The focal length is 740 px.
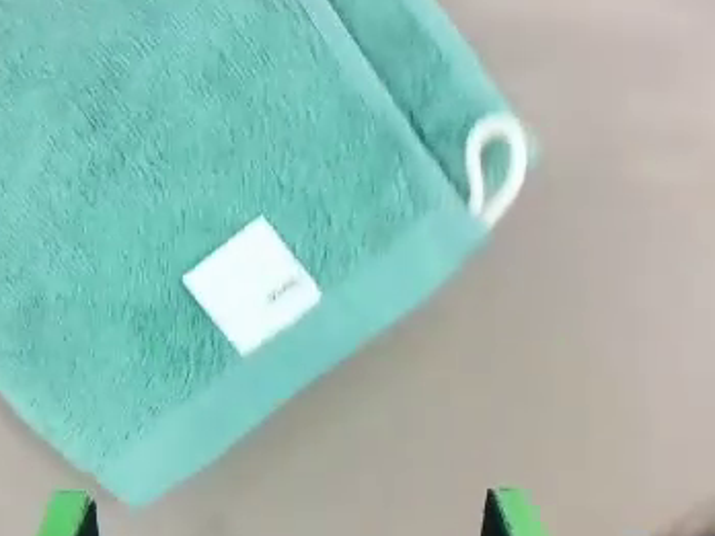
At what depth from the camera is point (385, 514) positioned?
26.0 centimetres

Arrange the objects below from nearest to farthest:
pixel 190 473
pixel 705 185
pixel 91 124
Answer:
pixel 91 124 < pixel 190 473 < pixel 705 185

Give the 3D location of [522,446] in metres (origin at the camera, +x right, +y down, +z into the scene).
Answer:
(0.062, 0.065, 0.267)

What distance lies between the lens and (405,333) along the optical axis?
24.9cm

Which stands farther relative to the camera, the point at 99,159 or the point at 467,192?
the point at 467,192

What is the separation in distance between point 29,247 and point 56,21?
71mm

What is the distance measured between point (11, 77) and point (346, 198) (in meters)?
0.112

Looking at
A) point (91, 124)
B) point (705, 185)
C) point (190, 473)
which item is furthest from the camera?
point (705, 185)

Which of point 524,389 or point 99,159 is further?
point 524,389

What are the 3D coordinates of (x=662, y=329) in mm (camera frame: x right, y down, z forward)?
(119, 22, 272)

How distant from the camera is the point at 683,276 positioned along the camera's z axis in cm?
27.0

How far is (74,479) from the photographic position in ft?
0.762

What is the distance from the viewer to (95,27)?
209 millimetres

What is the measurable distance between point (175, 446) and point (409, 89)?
0.140 metres

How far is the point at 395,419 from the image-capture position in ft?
0.831

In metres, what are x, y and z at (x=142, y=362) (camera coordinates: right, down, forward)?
(-0.068, 0.030, 0.229)

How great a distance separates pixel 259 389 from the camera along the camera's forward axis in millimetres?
239

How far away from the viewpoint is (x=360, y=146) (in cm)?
23.5

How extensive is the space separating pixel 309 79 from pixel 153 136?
5.2 cm

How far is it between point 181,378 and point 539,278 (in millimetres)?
127

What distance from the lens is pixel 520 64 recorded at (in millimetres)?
241

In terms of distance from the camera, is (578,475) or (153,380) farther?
(578,475)

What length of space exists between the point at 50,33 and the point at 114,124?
0.035 m
